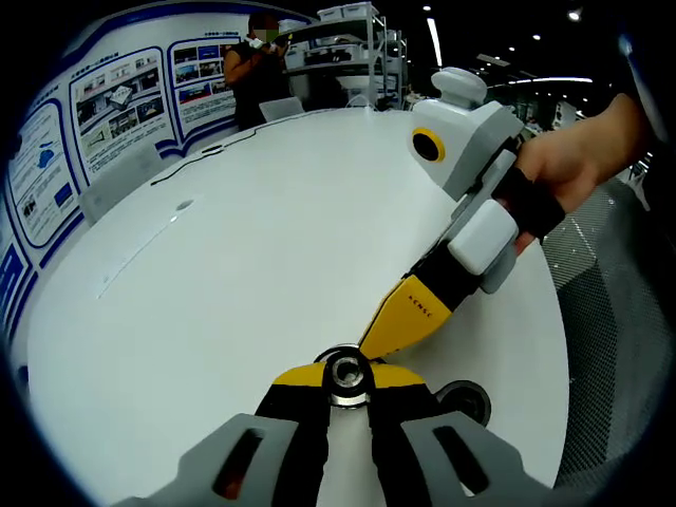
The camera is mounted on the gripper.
What's the as-the-crow-flies distance from point 437,170 to the small metal wheel at 346,374 (mm)? Just the number. -> 153
Find the depth of the small metal wheel at 346,374. Answer in mm. Just the number. -> 129
Distance from camera to point 355,196 minus distance to point 437,170: what is it (mm)? Just the number. -> 166
